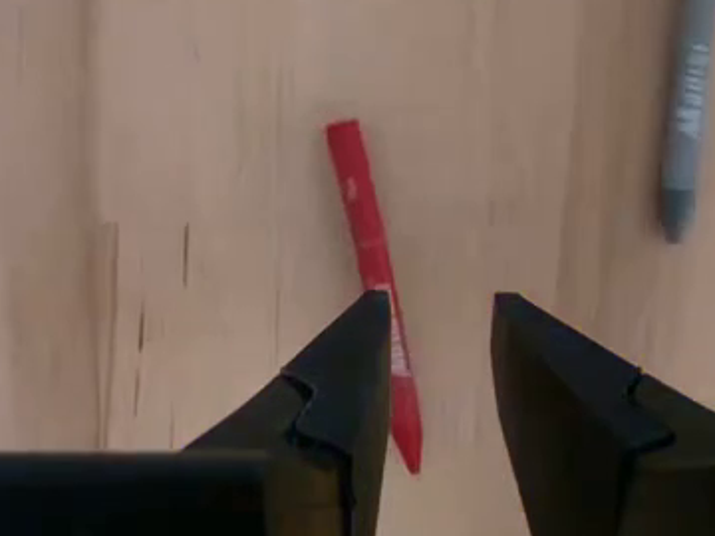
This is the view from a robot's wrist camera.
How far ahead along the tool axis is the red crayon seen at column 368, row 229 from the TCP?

4 centimeters

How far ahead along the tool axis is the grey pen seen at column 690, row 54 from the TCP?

7 centimeters

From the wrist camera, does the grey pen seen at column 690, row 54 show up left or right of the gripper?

right

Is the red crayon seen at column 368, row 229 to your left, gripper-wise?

yes

